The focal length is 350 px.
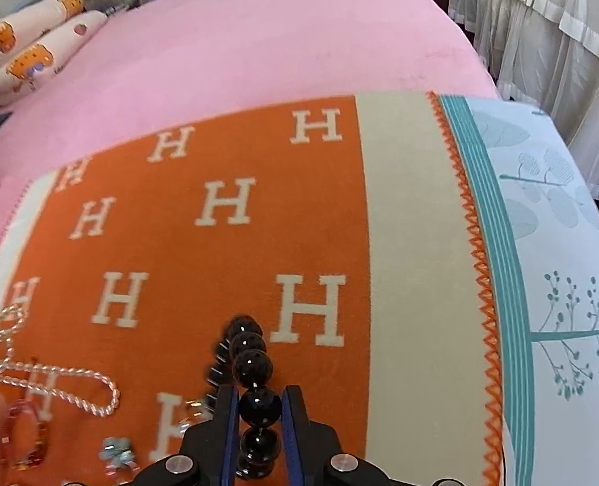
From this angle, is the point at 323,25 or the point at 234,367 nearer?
the point at 234,367

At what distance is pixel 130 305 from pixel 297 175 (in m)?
0.159

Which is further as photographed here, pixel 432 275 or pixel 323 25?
pixel 323 25

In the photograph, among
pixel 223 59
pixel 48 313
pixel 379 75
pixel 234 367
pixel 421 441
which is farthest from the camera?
pixel 223 59

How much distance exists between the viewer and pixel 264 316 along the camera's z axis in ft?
0.675

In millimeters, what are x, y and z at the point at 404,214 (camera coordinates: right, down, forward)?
(71, -21, 229)

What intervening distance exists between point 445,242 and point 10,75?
6.231ft

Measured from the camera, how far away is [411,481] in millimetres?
139

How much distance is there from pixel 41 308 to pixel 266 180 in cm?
23.4

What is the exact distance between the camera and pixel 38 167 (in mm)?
678

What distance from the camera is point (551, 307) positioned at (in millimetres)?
175

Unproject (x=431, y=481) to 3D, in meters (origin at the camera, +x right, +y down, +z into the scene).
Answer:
(0.072, 0.116, 0.137)

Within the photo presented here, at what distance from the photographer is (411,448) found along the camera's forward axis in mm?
149

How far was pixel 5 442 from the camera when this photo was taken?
18.1 cm

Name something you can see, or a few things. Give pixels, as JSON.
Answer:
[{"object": "black bead bracelet", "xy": [255, 363]}, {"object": "red bracelet", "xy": [33, 437]}]

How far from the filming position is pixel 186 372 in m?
0.194

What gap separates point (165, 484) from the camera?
2.30 inches

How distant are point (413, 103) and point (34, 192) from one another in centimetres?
46.5
